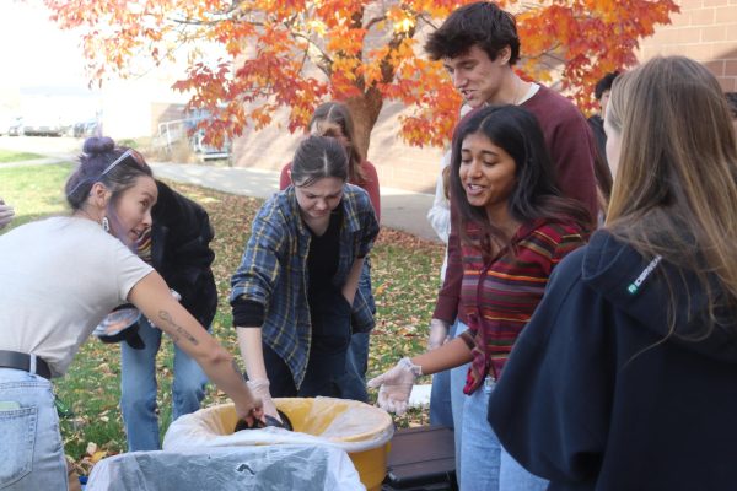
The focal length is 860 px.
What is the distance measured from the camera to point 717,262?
132cm

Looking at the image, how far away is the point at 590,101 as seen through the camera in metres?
6.92

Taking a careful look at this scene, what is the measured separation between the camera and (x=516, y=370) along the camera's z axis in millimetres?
1519

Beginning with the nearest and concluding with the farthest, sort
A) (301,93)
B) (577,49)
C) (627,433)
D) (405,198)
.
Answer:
(627,433)
(577,49)
(301,93)
(405,198)

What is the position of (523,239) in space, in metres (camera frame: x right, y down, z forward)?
(0.41, -0.01, 2.29)

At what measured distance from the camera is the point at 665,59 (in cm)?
148

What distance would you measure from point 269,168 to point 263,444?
1621 centimetres

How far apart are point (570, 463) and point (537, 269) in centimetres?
88

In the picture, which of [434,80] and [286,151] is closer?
[434,80]

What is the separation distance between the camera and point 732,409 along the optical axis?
4.53 ft

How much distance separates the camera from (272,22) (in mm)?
7672

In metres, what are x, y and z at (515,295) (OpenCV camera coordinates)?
(0.38, 0.13, 2.24)

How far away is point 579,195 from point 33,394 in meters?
1.64

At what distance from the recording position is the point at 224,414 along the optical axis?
9.29 ft

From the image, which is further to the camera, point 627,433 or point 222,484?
point 222,484

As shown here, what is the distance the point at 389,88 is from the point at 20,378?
19.1 ft

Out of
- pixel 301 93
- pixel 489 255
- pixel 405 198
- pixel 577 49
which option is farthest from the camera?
pixel 405 198

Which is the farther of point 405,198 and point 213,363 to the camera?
point 405,198

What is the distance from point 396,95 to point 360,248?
4318 millimetres

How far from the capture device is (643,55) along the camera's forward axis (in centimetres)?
955

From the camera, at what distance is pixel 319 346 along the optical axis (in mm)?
3348

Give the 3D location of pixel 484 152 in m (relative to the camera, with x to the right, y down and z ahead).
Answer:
(0.33, -0.26, 2.42)

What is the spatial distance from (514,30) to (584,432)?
1.91 m
